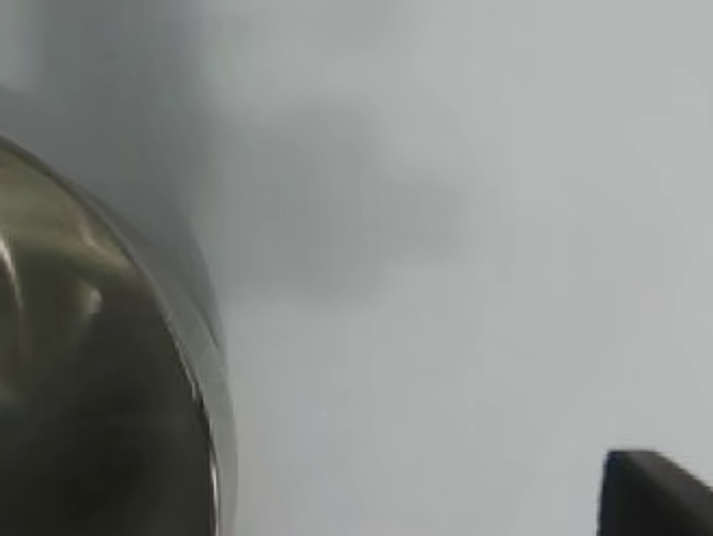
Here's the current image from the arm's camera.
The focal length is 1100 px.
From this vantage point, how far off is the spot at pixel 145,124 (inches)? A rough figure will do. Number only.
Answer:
15
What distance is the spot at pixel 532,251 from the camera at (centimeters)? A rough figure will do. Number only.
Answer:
34
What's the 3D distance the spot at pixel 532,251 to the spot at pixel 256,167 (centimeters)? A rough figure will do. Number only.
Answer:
9
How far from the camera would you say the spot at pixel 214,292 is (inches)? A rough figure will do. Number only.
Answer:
14
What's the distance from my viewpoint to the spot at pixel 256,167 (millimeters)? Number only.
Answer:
363
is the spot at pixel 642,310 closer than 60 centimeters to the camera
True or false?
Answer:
true
